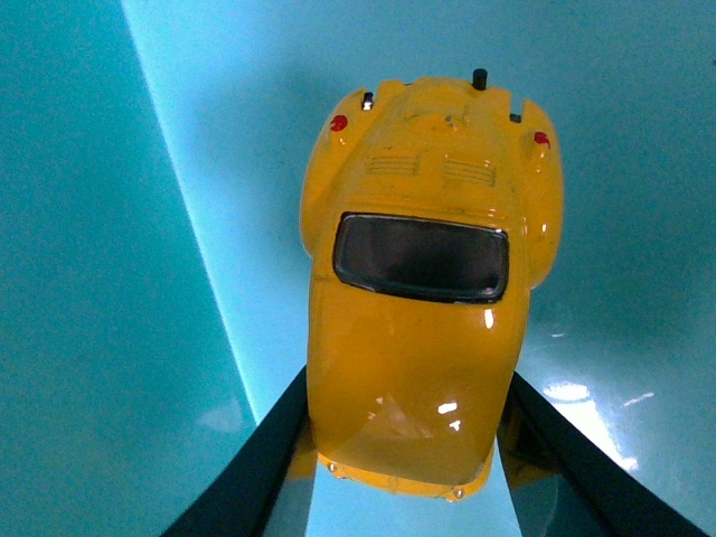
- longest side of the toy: 0.077 metres
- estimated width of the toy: 0.035 metres
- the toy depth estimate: 0.069 metres
